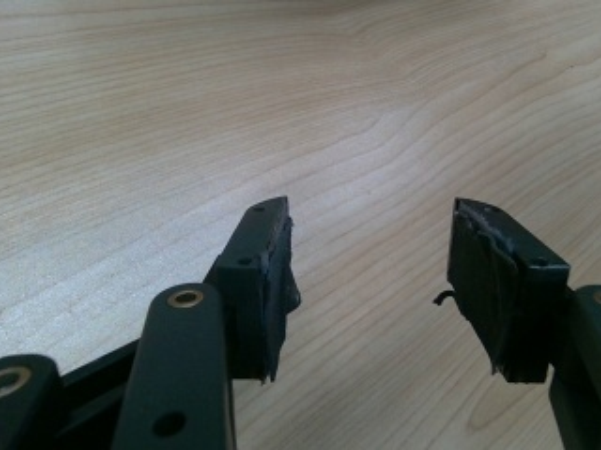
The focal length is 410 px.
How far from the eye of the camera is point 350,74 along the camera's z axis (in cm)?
19.9

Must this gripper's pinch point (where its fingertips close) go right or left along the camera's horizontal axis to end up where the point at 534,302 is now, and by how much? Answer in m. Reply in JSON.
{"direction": "right", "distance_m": 0.025}

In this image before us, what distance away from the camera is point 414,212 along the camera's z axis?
0.180 metres

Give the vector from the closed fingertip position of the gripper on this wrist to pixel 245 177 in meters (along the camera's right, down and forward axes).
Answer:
(-0.040, -0.021, 0.051)

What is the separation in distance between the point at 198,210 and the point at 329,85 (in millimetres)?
89

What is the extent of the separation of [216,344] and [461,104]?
0.202 meters

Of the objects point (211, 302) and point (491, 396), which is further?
point (491, 396)

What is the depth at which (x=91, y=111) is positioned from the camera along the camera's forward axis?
0.503 feet

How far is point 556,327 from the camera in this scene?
0.236ft

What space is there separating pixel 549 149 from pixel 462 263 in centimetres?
17.6

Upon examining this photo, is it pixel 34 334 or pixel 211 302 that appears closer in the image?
pixel 211 302

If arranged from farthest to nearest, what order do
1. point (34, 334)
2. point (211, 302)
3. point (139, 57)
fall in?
1. point (139, 57)
2. point (34, 334)
3. point (211, 302)

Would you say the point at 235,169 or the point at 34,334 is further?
the point at 235,169

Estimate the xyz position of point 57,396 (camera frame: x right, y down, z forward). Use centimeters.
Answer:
(-3.3, 2.4, 5.8)

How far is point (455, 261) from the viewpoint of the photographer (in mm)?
99

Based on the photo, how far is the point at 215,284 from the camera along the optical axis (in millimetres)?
76

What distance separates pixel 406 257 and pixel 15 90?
0.515 feet

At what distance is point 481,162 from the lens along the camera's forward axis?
20.5 cm

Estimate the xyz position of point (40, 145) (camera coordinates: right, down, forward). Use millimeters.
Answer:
(-87, -27, 144)

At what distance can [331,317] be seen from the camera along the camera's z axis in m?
0.151

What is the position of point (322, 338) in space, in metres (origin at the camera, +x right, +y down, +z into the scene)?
(0.008, 0.041, 0.147)

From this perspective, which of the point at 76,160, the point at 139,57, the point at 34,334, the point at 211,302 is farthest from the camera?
the point at 139,57

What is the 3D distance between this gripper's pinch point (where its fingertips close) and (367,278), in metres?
0.055

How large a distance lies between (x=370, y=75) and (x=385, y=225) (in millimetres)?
81

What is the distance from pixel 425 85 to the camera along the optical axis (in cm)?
21.3

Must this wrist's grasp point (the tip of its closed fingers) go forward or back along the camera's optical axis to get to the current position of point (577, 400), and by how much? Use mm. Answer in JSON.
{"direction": "back", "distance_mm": 45}

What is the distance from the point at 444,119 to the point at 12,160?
7.29 inches
